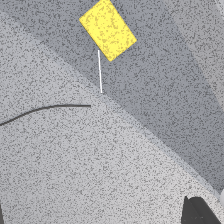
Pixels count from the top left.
Which way should I jog the tool to line it up with the sponge located at column 107, row 29, left or right? Right.
Compared with the jaws, is the driver bit located at column 100, row 71 on the left or the right? Right.
if the hand moves 60 cm straight ahead, does it still fall short of the driver bit located at column 100, row 71
Write 1 for yes and 0 for no. 0
Checking: how far is the sponge located at column 107, row 29 from my camera right now in centimeters? About 34.1 cm.
Vertically, in the gripper's view, how far is the driver bit located at column 100, row 71 from the jaws' center line in centimeters? 4.6 cm up.
